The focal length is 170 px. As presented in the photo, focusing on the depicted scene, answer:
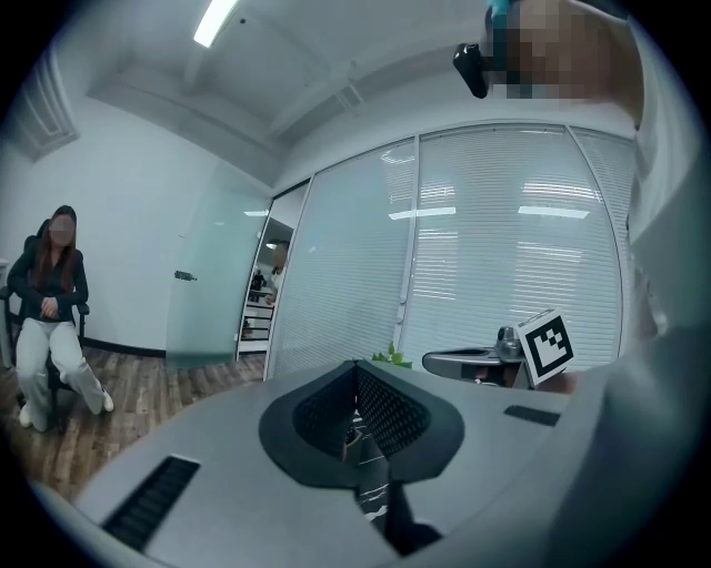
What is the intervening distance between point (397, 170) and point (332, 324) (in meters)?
1.131

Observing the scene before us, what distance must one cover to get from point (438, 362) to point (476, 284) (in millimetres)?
617

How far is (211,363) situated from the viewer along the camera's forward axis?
161.1cm

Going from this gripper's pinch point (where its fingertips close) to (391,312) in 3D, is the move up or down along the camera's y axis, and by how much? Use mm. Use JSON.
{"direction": "down", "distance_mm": 103}

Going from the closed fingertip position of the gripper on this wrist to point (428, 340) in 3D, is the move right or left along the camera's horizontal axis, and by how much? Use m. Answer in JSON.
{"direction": "right", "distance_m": 0.331}

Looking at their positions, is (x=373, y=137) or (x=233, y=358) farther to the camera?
(x=233, y=358)

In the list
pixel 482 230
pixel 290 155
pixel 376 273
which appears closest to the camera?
pixel 482 230

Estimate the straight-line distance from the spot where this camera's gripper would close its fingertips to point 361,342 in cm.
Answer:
83.7

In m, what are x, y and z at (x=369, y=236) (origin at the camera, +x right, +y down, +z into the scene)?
(0.090, -0.282, 1.026)

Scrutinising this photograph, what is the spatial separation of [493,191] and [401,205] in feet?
1.707

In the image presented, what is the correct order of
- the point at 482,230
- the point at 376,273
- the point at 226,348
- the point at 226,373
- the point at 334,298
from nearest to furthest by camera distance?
1. the point at 482,230
2. the point at 376,273
3. the point at 334,298
4. the point at 226,373
5. the point at 226,348

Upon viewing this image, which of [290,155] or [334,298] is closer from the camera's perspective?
[334,298]

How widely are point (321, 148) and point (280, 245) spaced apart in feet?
4.402

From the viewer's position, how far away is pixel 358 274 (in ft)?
3.317

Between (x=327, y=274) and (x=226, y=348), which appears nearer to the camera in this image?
(x=327, y=274)

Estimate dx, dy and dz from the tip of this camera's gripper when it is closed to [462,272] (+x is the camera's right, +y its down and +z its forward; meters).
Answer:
(0.487, -0.097, 0.585)

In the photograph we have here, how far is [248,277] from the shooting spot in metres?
2.052

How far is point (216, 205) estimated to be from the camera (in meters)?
1.551

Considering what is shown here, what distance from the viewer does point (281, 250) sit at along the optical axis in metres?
1.534

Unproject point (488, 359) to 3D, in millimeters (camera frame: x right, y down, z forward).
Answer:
(176, 103, 175)

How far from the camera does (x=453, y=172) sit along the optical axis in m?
0.798

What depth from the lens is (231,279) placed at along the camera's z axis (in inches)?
72.76

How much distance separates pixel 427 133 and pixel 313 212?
3.706ft

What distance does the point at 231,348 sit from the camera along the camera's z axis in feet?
6.160

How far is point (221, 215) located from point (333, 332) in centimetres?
194.5

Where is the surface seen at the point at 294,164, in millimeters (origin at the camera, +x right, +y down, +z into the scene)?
(-852, -1670, 2029)

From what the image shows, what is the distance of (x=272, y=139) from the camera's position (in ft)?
6.868
